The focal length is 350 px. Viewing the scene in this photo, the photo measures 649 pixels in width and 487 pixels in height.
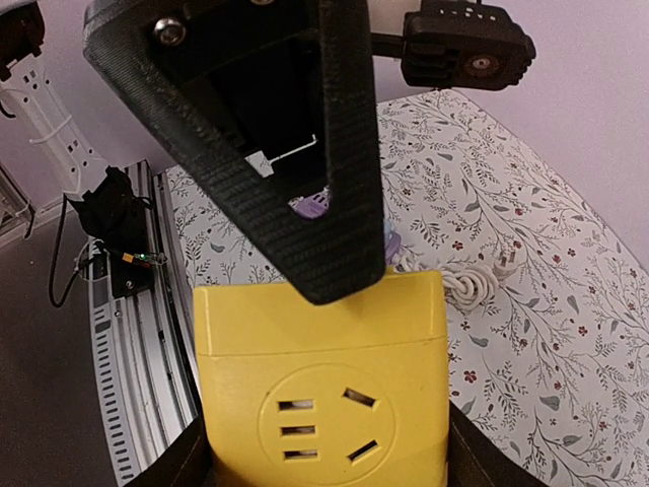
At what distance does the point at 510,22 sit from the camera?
10.2 centimetres

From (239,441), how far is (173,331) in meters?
0.407

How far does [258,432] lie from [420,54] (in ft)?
0.432

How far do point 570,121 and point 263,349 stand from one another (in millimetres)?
702

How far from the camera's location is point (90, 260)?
48.9 cm

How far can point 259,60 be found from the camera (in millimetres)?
115

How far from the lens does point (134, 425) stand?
0.341 meters

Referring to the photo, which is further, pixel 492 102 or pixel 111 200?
pixel 492 102

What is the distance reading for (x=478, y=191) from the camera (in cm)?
56.0

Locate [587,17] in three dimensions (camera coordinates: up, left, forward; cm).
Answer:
(38.1, -44.5, 38.4)

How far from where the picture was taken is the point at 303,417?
0.069m

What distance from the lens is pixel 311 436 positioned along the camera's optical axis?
0.225ft

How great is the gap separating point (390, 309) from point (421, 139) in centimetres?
64.0

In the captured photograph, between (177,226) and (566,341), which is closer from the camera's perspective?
(566,341)

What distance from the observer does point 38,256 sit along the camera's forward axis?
1.633 feet

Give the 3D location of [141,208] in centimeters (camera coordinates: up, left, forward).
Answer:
(5.7, 31.8, 53.7)

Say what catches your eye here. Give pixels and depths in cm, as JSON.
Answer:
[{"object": "rail", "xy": [143, 336], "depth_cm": 41.6}]

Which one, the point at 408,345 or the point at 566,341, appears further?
the point at 566,341
